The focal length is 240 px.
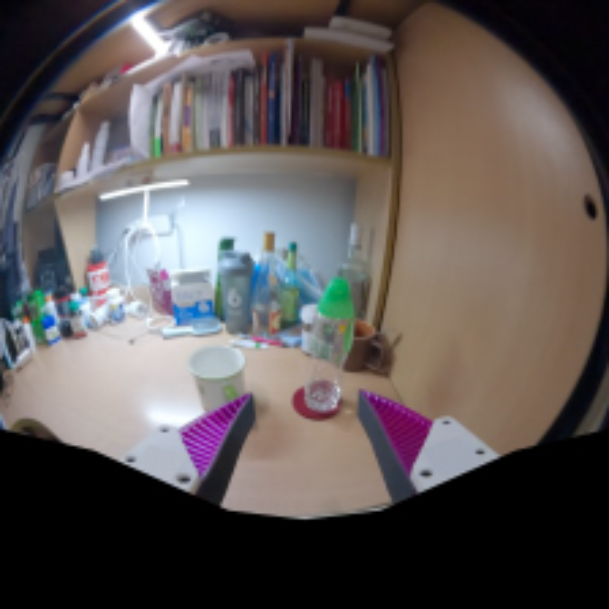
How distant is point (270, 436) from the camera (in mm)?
334

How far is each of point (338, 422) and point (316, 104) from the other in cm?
62.9

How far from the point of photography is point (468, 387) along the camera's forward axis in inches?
10.01

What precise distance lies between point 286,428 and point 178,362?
0.29 meters

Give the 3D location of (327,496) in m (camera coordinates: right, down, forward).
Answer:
(0.031, 0.257, 0.236)

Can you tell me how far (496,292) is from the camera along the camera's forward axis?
218mm

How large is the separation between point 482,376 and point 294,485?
28.8 cm

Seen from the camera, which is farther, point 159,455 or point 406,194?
point 406,194

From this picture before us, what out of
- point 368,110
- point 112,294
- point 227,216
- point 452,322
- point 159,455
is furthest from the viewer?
point 227,216

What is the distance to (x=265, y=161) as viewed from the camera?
47.6 centimetres

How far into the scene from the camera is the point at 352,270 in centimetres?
57.8

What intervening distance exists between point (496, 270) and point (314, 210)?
0.68 m

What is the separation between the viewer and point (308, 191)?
77.5 centimetres

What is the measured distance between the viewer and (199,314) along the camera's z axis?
649 millimetres

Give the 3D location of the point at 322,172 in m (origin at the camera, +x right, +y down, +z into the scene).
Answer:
(0.051, -0.375, 0.610)

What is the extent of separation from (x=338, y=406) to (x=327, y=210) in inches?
25.85

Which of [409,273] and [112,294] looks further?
[112,294]

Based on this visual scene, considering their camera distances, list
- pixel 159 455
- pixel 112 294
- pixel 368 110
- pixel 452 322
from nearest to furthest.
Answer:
pixel 159 455
pixel 452 322
pixel 368 110
pixel 112 294

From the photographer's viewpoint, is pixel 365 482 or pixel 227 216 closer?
pixel 365 482

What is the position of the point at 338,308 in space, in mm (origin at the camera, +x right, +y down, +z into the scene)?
(45, 7, 313)

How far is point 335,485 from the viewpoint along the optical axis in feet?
0.83

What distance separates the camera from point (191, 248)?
0.80 meters

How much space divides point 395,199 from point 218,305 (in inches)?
21.68
